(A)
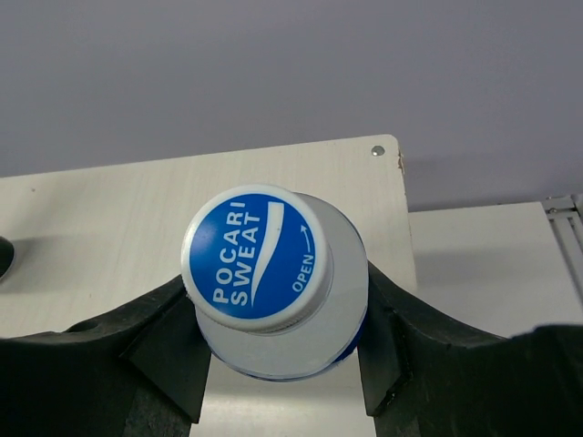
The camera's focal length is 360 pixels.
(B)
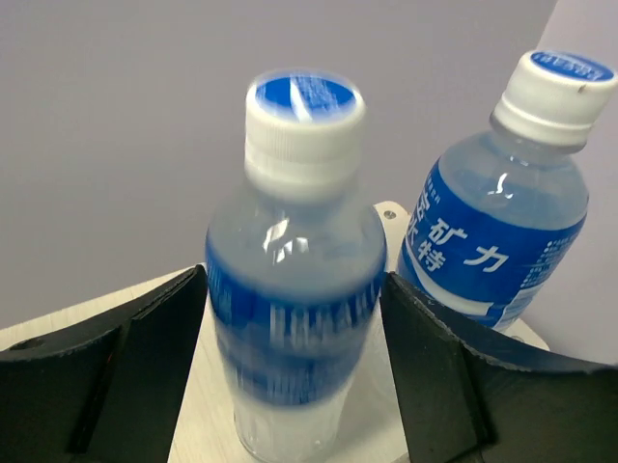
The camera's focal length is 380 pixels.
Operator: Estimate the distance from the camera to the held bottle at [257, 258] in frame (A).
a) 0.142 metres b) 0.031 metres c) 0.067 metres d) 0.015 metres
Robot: c
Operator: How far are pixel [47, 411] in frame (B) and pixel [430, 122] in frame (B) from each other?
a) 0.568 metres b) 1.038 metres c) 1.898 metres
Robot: a
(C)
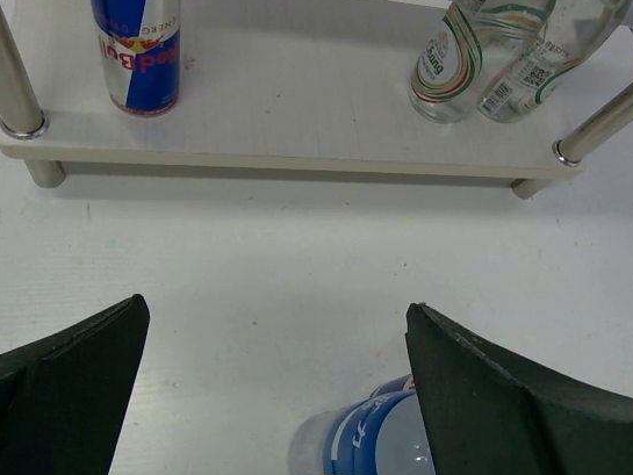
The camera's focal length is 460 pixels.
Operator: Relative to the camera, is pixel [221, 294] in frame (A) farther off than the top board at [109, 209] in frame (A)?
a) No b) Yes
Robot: a
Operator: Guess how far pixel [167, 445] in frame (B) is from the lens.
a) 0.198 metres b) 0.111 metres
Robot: b
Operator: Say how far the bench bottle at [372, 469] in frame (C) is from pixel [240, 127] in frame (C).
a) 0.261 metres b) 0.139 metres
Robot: a
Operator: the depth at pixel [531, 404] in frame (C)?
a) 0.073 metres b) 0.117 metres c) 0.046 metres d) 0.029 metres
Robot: a
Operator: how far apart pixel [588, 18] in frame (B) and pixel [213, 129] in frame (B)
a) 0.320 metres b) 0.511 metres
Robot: b
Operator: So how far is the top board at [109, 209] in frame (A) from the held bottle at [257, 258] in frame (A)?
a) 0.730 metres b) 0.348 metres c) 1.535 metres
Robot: b
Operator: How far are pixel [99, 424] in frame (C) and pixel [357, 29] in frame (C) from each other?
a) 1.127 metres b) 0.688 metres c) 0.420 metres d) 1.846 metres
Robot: c
